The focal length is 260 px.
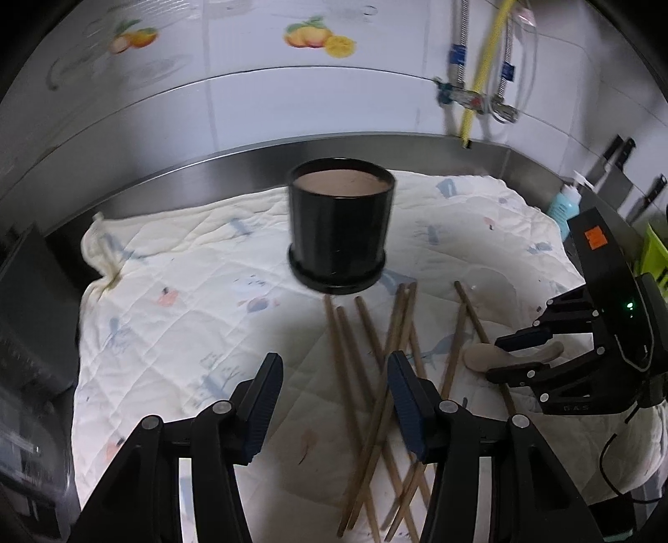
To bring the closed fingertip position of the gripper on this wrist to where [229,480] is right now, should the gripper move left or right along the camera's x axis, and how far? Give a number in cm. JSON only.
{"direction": "left", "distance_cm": 2.7}

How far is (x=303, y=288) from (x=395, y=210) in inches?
8.44

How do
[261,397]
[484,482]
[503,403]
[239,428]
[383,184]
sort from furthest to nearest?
[383,184], [503,403], [484,482], [261,397], [239,428]

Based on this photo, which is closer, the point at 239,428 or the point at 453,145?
the point at 239,428

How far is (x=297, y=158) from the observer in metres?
0.316

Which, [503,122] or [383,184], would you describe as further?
[503,122]

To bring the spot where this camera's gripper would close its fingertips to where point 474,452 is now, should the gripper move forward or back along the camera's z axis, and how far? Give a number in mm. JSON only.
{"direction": "back", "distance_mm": 78}

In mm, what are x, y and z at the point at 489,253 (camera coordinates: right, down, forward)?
(230, -54, 331)

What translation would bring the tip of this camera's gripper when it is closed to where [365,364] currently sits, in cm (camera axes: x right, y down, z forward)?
(2.7, 2.9, 8.5)

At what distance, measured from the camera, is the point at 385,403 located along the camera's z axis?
18.9 cm

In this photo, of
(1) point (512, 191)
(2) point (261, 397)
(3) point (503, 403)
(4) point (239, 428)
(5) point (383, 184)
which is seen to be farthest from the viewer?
(1) point (512, 191)

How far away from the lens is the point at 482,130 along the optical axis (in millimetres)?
428

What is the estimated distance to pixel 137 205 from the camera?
9.84 inches

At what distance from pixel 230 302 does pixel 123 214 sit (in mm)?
205

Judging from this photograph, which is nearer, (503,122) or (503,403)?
(503,403)

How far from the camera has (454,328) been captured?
0.795 ft

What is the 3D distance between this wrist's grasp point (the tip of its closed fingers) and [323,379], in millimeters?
85

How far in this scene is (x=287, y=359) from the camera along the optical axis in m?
0.217

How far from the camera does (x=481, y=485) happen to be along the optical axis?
13.6 cm

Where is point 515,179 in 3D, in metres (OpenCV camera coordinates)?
(0.458, -0.278, 0.489)

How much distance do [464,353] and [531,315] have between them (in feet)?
0.408

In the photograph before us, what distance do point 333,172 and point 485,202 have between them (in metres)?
0.345

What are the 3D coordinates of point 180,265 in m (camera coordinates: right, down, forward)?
(-0.199, -0.031, 0.291)

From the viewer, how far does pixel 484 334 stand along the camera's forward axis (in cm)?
23.1

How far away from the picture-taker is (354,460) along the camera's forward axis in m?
0.159

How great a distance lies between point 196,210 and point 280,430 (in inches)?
11.01

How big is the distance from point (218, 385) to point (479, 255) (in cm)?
36.1
